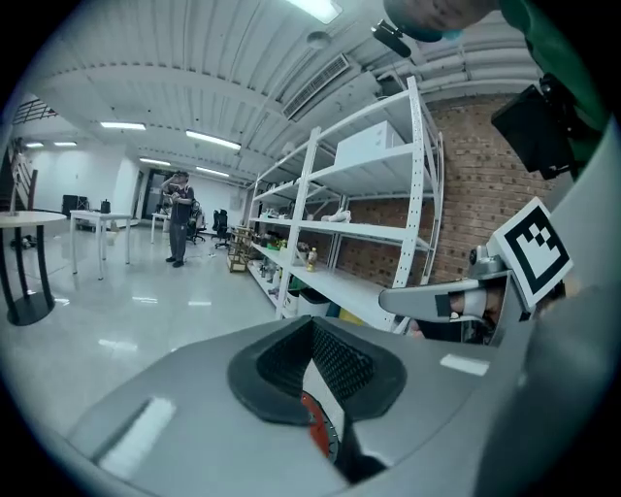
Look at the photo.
Question: Is it the surface at x=230, y=217 or the person near x=179, y=219 that's closer to the camera?
Answer: The person near x=179, y=219

Question: If I drew a straight line from the person near x=179, y=219 to the surface at x=230, y=217, how long would it be?
Answer: 12 ft

Question: Between the surface at x=393, y=252 and the surface at x=310, y=374, what's the distance?
Answer: 4 ft

Question: How far does the surface at x=175, y=287 lie from the point of view of this shot?
Answer: 5 ft

Question: Can you tell how far the surface at x=393, y=252 is from the camera?
Answer: 4 ft

Question: Give me the depth of the surface at x=442, y=221.
Answer: 3 ft

Question: distance camera the surface at x=184, y=215
Answer: 7 ft

Question: Which of the surface at x=310, y=374 and the surface at x=238, y=267 is at the front, depth-wise?
Answer: The surface at x=310, y=374

